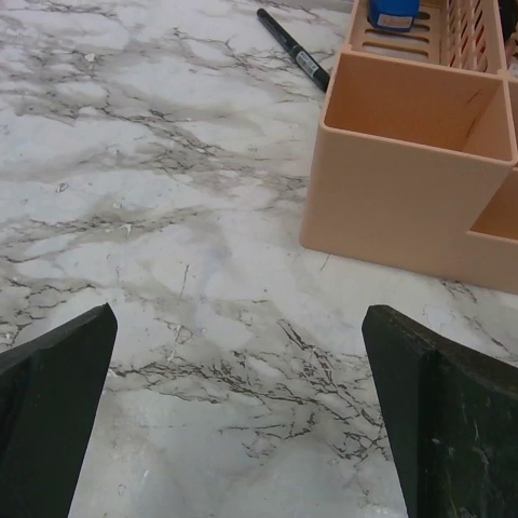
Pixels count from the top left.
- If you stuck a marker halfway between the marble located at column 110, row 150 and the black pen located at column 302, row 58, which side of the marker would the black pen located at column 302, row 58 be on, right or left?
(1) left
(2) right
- 2
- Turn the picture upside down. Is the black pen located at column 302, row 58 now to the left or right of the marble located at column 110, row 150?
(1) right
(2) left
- 2
